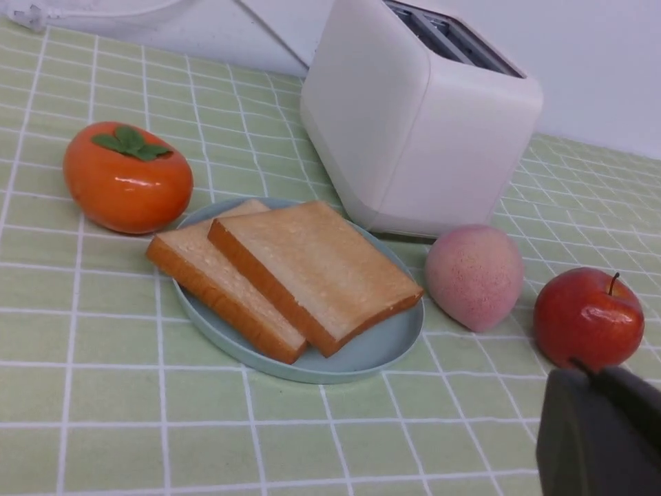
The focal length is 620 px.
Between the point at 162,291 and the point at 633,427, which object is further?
the point at 162,291

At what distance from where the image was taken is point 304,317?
373 mm

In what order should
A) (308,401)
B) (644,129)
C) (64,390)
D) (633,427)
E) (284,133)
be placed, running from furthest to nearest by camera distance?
1. (644,129)
2. (284,133)
3. (308,401)
4. (64,390)
5. (633,427)

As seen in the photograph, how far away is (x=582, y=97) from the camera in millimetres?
961

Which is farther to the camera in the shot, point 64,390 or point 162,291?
point 162,291

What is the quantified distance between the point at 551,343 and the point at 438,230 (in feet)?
0.441

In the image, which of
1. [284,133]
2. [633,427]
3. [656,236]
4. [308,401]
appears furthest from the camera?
[656,236]

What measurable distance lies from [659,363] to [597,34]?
1.792 feet

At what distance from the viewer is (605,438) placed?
0.296ft

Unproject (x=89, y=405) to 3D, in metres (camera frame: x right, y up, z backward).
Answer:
(-0.122, -0.080, -0.319)

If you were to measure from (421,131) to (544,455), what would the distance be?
377 mm

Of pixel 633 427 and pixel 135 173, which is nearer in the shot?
pixel 633 427

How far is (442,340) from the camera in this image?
0.461m

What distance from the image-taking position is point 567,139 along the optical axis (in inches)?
39.86

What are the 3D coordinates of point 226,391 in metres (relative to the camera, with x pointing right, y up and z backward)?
(-0.059, -0.082, -0.355)

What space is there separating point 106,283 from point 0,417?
0.112m

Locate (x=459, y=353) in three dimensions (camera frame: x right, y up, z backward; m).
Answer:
(0.095, -0.078, -0.456)

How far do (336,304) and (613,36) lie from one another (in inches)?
29.25

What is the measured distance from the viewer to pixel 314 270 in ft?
1.342

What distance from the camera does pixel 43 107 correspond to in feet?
1.761

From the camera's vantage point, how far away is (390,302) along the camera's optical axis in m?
0.418

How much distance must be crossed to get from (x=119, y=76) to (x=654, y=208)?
0.726m

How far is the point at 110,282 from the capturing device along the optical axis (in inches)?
15.53
